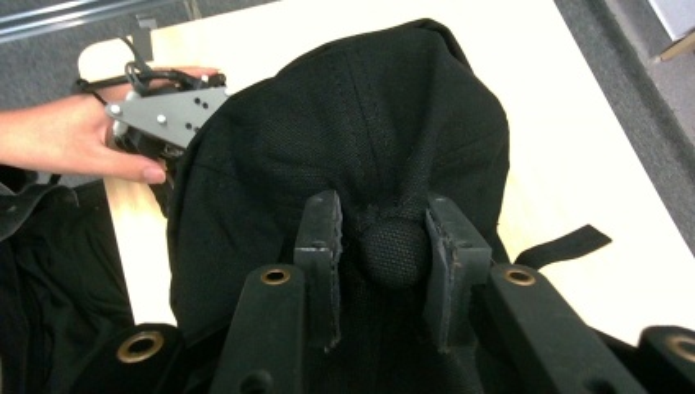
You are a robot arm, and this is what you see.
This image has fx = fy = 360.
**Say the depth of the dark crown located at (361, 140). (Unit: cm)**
Roughly 12.8 cm.

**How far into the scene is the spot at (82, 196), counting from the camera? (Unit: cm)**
Roughly 50.8 cm.

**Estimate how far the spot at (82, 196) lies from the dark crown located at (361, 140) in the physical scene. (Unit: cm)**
Roughly 54.1 cm.

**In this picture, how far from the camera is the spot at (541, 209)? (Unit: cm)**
Roughly 40.8 cm.

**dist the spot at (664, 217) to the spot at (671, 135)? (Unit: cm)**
Roughly 100.9 cm.

